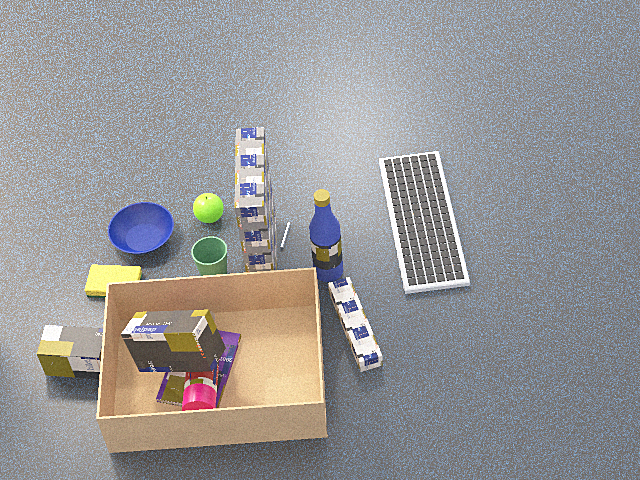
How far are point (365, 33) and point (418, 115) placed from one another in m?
0.300

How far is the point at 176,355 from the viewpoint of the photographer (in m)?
2.253

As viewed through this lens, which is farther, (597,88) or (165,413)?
(597,88)

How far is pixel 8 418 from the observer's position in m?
2.336

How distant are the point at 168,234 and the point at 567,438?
0.904 metres

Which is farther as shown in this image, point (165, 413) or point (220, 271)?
point (220, 271)

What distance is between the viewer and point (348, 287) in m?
2.436

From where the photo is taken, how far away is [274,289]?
240.6cm

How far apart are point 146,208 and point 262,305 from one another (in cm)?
35.8

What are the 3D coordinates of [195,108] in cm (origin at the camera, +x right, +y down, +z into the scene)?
(-28.3, -29.8, 282.3)

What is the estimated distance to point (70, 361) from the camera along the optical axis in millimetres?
2340

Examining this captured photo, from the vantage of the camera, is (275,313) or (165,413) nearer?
(165,413)

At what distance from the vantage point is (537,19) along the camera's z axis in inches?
115.73

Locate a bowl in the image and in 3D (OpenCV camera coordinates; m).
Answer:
(140,228), at (-0.376, -0.024, 2.604)

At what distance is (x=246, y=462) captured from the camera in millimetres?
2247

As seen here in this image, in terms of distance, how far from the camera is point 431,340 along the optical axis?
7.834 ft

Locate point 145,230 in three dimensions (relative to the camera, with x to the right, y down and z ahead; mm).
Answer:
(-365, -20, 2600)

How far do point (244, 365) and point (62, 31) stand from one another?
3.592ft
